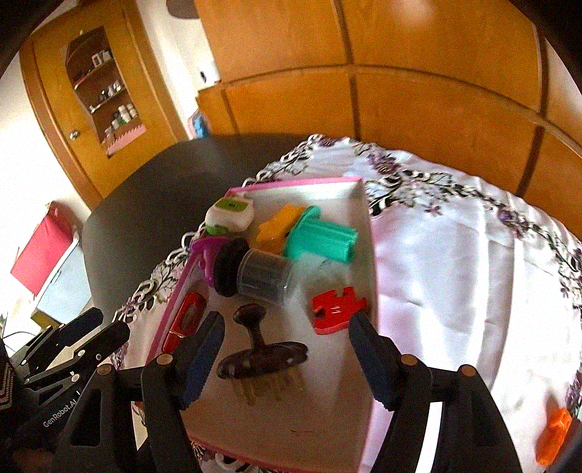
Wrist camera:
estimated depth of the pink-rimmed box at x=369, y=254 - 7 in
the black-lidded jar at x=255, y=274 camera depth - 7 in
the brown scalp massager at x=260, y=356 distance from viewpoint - 5 in
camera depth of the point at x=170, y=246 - 12 in
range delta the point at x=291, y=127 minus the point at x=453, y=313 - 13 in
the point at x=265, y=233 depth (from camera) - 9 in
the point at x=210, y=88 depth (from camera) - 22 in
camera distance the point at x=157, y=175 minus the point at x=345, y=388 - 16 in
